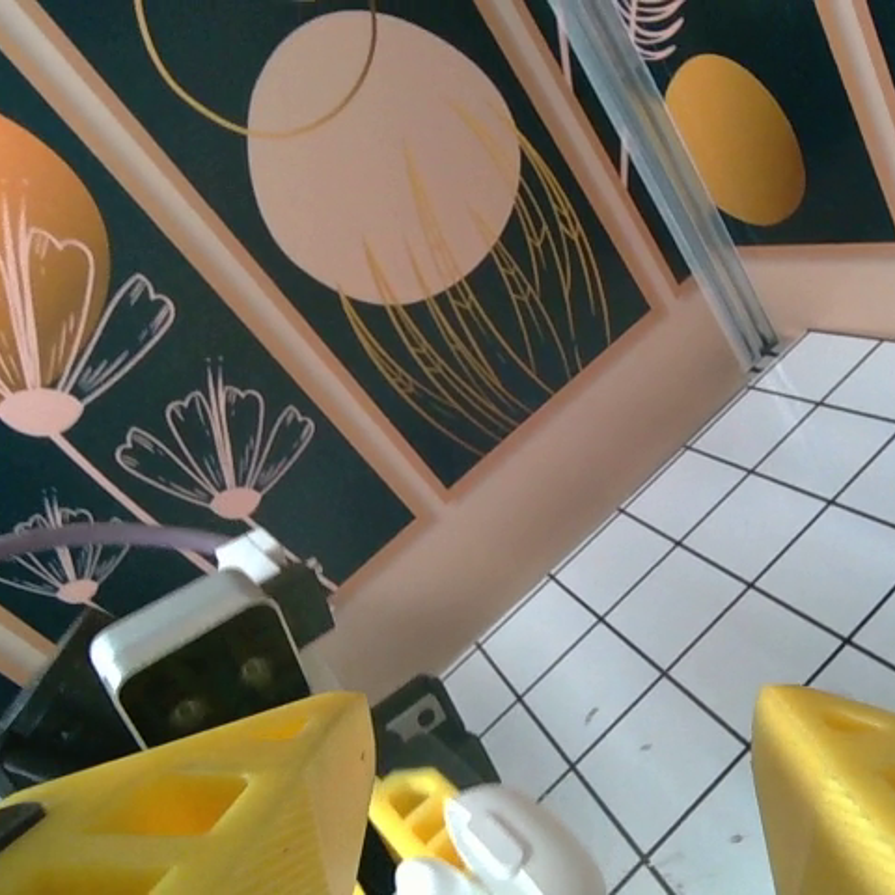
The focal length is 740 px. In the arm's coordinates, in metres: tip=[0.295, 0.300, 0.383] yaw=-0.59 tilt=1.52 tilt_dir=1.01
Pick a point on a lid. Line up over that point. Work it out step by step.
Lid: at (509, 839)
Where the gripper would land: below the picture
Offset right in the picture ~ -0.037 m
Offset up in the picture ~ 0.021 m
Picture right, in the arm's axes = (cos(yaw), sin(yaw)) = (cos(-0.59), sin(-0.59)) = (0.831, -0.556)
Picture up, in the arm's axes = (-sin(yaw), cos(yaw)) = (0.556, 0.831)
Move = offset right * picture right + offset up * picture up = -0.037 * (0.831, -0.556) + 0.021 * (0.556, 0.831) = (-0.019, 0.038) m
Goal = tip + move = (0.295, 0.300) + (-0.019, 0.038) = (0.276, 0.338) m
Distance to move = sqrt((-0.019)**2 + 0.038**2) = 0.042 m
Lined up before the move (within 0.02 m)? 0.042 >= 0.02, so no
